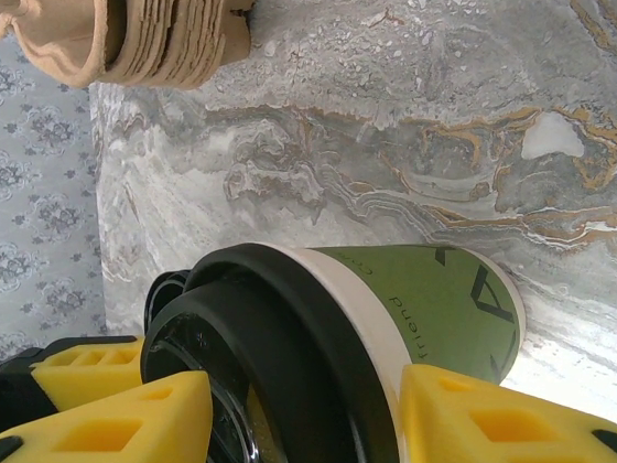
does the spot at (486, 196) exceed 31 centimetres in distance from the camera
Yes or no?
no

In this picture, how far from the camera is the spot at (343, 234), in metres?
0.245 metres

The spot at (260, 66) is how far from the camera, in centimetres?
28.3 centimetres

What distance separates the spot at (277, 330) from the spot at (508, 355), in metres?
0.105 metres

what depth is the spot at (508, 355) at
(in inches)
6.3 inches

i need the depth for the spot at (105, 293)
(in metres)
0.552 metres

